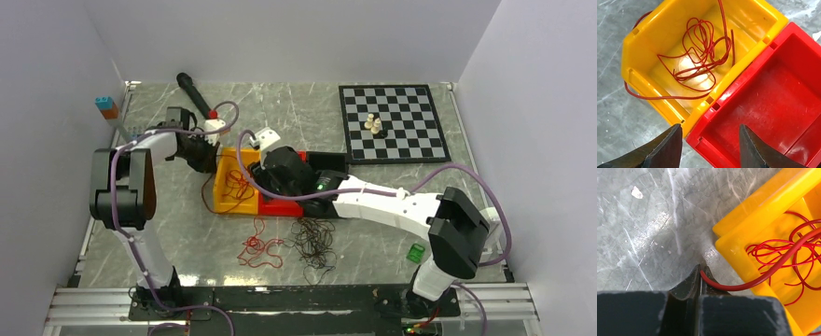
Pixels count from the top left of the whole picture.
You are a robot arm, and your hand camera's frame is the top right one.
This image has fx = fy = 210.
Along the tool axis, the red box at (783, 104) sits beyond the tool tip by 11 cm.
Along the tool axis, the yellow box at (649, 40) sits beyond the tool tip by 14 cm.
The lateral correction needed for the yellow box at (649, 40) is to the left.
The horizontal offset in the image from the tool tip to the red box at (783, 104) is 10 cm to the right.
